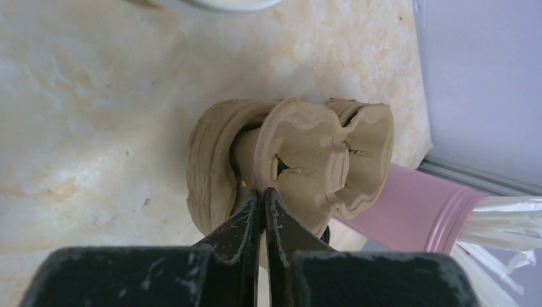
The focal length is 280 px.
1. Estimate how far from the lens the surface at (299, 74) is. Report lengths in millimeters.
The depth is 284 mm.
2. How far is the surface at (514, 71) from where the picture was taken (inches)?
I'd say 14.1 in.
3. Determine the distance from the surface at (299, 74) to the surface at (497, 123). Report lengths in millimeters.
I get 362 mm.
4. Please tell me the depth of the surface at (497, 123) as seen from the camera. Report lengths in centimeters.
Roughly 43.2 cm from the viewpoint.
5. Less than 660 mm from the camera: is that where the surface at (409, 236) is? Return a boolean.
true
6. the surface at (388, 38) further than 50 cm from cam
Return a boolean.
false
